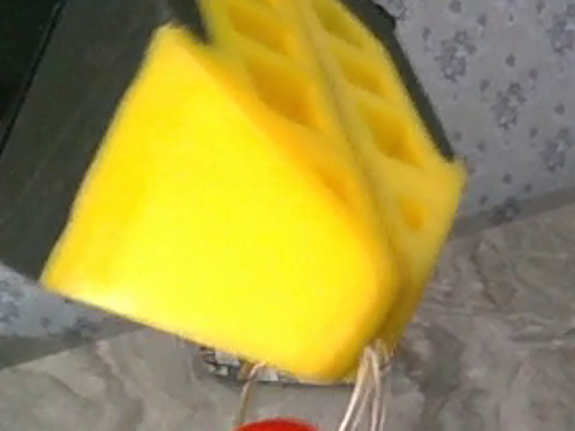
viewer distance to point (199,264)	9 centimetres
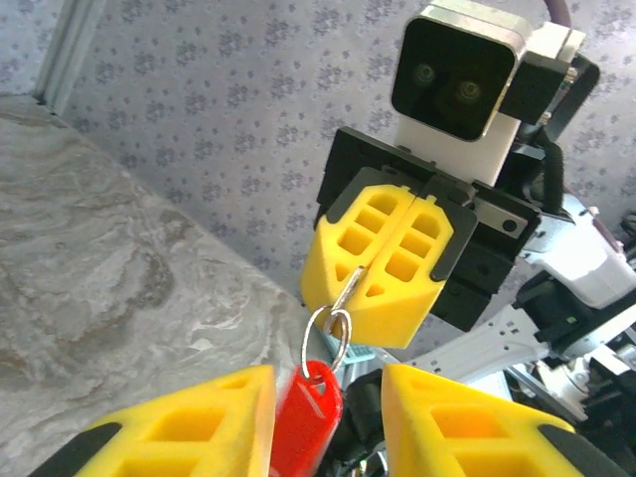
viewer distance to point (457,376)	47 centimetres
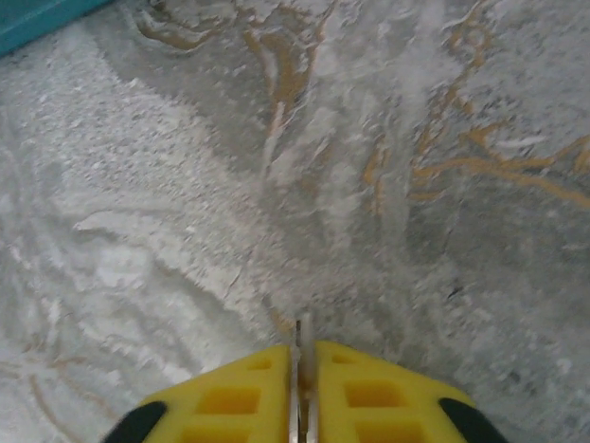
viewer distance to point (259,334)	11 centimetres
